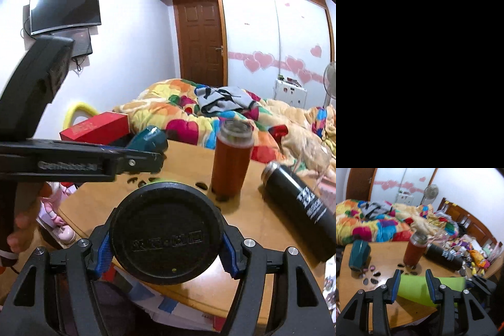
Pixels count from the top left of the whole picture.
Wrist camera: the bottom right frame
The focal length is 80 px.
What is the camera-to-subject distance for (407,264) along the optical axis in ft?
0.960

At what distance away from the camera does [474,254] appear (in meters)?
0.752

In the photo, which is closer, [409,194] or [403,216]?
[403,216]

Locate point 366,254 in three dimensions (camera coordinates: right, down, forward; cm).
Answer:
(-16.9, 0.7, 21.0)

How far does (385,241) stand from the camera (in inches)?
19.41

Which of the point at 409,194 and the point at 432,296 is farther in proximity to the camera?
the point at 409,194

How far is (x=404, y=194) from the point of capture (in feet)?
4.484

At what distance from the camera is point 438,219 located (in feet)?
2.819

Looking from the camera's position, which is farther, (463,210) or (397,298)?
(463,210)

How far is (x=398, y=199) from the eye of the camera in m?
1.381

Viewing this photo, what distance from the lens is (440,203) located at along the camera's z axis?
1511mm

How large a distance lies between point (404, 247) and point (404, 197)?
5.144ft

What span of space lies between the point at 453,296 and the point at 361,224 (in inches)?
22.52

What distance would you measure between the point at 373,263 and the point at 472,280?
30.9 centimetres

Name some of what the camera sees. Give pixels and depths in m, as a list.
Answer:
- black flask (444,256): 0.341 m
- teal cup (359,256): 0.183 m
- worktop (382,253): 0.296 m
- brown flask (414,250): 0.245 m

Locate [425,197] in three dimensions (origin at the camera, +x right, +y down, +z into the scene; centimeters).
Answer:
(16.3, -127.4, 154.9)

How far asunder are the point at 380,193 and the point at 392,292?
7.239ft

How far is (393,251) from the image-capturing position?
0.326m
